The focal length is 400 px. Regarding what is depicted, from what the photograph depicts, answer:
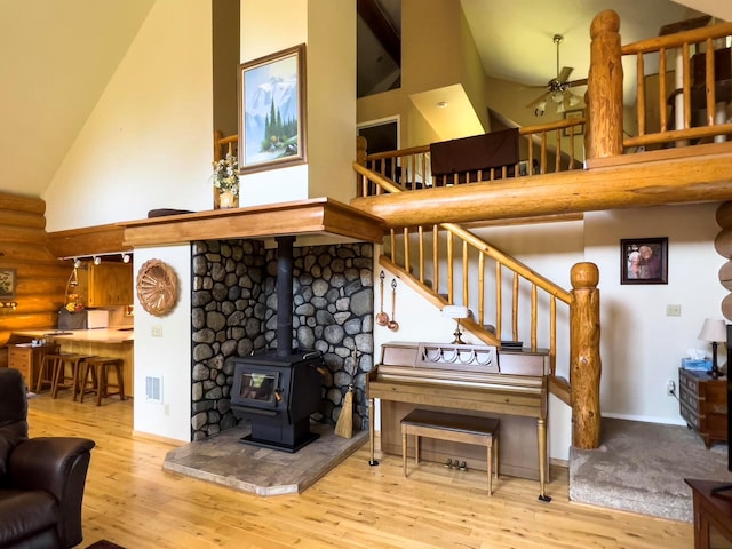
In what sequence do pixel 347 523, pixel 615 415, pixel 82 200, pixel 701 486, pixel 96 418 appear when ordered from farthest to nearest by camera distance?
1. pixel 82 200
2. pixel 96 418
3. pixel 615 415
4. pixel 347 523
5. pixel 701 486

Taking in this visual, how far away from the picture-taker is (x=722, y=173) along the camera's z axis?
2873 mm

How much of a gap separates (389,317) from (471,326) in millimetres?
875

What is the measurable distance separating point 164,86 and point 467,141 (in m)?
3.97

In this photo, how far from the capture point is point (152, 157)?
17.4 ft

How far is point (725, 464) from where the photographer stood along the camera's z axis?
299 cm

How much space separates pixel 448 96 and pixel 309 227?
4560 millimetres

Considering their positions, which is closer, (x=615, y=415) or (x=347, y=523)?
(x=347, y=523)

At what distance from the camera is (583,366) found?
10.5 feet

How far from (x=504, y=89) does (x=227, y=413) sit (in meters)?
8.23

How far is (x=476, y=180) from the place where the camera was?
4.36 metres

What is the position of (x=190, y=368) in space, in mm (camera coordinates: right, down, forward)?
(-1778, 956, 4102)

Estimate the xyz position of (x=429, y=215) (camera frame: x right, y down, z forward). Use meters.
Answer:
(0.60, -0.56, 3.82)

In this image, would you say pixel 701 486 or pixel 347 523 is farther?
pixel 347 523

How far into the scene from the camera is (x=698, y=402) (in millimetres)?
3283

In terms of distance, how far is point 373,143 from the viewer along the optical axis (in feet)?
23.5

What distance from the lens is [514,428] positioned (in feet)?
11.1

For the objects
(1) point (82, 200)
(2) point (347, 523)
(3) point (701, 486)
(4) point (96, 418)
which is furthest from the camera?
(1) point (82, 200)

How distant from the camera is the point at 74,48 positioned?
5.28 m

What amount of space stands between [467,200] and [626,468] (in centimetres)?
241

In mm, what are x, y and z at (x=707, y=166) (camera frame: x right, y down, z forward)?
(2452, -776, 2908)

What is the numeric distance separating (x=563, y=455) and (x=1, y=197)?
8.09 m

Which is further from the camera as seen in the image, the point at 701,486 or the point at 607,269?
the point at 607,269
